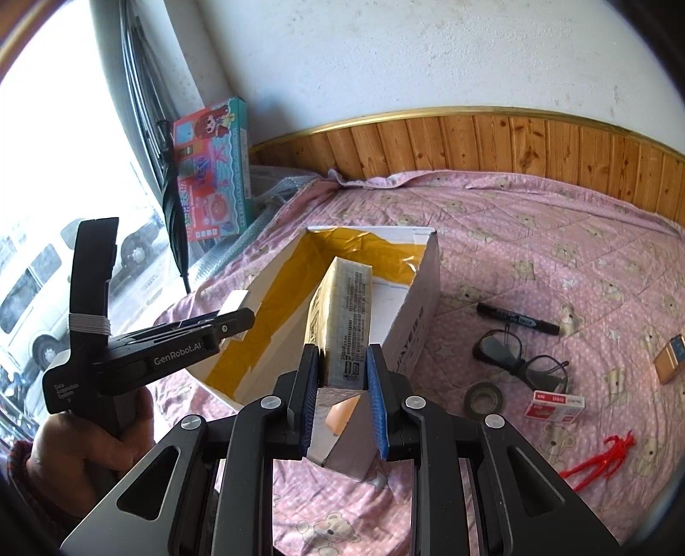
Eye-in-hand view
How much farther from the camera is the spot at pixel (279, 198) than the spot at pixel (465, 288) (centimetres)? No need to be exact. Format: JSON

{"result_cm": 42}

How much farther from the camera is the spot at pixel (477, 252) than the spot at pixel (126, 368) (centimetres)? No need to be exact. Format: JSON

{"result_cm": 34}

How much farther from the camera is the spot at pixel (421, 93) than the spot at pixel (532, 254) (centimetres)? No need to be exact. Format: JSON

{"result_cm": 14}

Please report the distance between the lens and the spot at pixel (160, 376). In centimetres, please. No need to be exact. Format: JSON

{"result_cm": 11}

what is distance between the spot at pixel (126, 368) and the spot at pixel (421, 93)
In centimetres, please. No need to be exact. Format: JSON

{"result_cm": 73}

The spot at pixel (279, 198) is how far from the spot at pixel (532, 254) (centimetres)? No need to be exact. Format: JSON

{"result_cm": 72}

